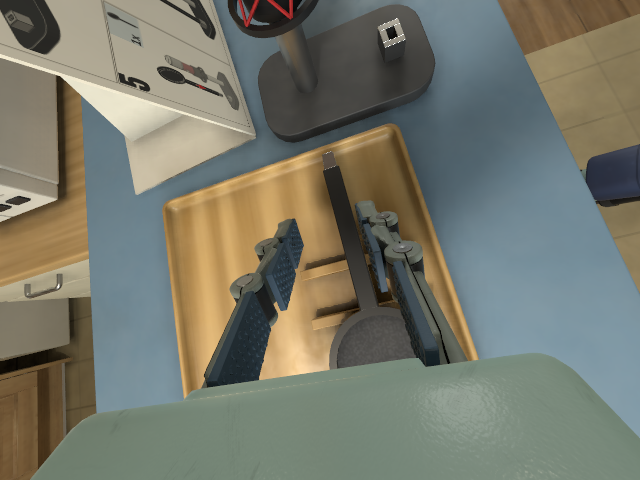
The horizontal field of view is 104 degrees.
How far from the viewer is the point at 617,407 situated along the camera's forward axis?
0.208 metres

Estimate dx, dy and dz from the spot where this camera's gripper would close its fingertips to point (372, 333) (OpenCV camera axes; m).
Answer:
(0.043, 0.088, 0.061)

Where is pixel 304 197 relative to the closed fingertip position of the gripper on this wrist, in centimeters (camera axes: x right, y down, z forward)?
(-2.3, -4.8, 12.1)

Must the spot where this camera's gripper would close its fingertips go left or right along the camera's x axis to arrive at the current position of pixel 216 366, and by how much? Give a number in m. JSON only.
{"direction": "left", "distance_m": 0.038}

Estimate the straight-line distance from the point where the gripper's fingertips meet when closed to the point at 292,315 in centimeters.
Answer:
13.8

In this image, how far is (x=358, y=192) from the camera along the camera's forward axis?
0.278m

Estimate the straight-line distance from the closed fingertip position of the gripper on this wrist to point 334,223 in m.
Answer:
0.110

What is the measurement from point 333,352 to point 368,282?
72mm

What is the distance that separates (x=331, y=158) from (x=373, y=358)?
0.199 meters

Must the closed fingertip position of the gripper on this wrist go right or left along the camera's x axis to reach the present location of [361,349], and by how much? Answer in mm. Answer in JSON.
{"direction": "right", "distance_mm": 33}

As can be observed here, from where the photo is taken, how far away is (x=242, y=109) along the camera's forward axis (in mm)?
320

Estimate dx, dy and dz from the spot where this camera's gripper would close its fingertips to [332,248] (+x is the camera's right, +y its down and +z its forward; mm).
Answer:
(8, 11, 105)

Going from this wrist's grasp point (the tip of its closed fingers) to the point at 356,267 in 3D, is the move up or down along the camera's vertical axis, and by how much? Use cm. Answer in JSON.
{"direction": "down", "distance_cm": 2.8}

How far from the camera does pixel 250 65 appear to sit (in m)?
0.344

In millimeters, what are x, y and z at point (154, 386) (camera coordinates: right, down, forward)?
(-200, 177, 304)

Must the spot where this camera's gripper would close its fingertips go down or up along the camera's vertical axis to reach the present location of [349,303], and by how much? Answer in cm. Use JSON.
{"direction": "down", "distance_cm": 6.8}

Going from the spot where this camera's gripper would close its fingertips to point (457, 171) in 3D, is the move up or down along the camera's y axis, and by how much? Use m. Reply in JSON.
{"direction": "up", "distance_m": 0.070}

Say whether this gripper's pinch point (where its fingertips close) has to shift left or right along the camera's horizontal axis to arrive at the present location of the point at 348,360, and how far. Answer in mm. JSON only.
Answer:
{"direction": "right", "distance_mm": 21}

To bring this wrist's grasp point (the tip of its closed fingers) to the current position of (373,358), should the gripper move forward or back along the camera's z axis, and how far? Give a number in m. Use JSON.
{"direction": "forward", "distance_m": 0.058}
